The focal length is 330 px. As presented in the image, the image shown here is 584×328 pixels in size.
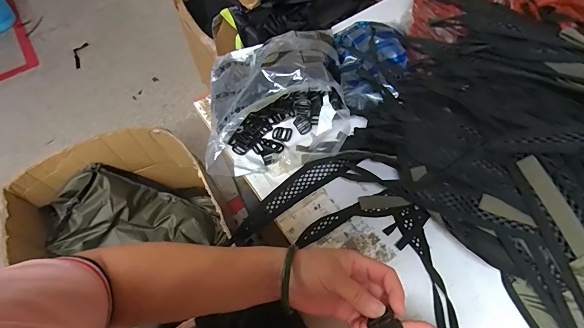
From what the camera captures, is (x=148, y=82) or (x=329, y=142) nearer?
(x=329, y=142)

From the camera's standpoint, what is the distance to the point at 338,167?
0.551 meters

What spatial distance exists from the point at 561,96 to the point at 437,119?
0.478 ft

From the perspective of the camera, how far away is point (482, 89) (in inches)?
17.75

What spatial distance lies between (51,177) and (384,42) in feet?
3.008

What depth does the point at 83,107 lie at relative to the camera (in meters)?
1.599

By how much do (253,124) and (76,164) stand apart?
619 mm

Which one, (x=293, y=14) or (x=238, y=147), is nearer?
(x=238, y=147)

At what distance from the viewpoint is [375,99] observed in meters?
0.555

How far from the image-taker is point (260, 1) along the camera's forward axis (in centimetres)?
94.0

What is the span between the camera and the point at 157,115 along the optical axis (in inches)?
61.17

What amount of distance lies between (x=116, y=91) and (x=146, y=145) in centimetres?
85.9

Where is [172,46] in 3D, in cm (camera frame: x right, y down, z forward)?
(-62.2, -61.2, 171.1)

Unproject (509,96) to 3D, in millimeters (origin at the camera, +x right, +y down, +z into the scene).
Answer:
(285, -89, 433)

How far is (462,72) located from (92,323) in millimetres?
531

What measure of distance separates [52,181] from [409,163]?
936 mm

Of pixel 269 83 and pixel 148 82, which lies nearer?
pixel 269 83

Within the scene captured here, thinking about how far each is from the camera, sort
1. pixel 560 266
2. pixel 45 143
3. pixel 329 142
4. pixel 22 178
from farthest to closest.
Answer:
pixel 45 143 > pixel 22 178 > pixel 329 142 > pixel 560 266

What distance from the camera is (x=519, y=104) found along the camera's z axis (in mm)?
424

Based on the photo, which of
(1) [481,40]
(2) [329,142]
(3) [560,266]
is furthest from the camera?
(2) [329,142]

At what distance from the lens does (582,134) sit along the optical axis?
1.264ft

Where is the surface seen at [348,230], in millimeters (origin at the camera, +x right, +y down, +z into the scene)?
(86, 101, 499)

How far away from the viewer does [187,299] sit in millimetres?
336
